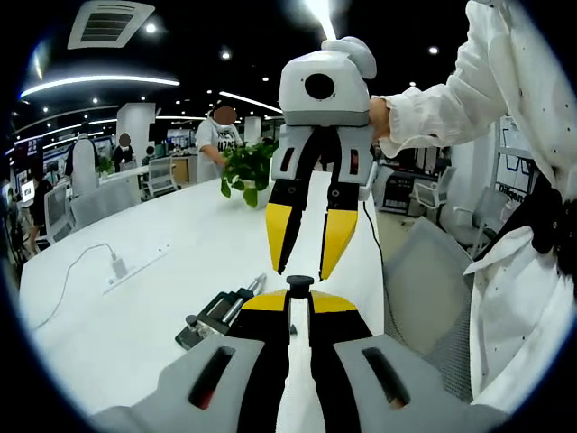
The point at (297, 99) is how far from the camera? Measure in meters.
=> 0.130 m
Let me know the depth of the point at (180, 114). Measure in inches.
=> 190.2 in
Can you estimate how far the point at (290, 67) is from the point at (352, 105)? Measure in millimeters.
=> 55 mm
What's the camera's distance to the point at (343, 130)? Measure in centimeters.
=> 15.1 cm
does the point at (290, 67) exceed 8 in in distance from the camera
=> Nope
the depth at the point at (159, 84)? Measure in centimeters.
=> 314.2 cm
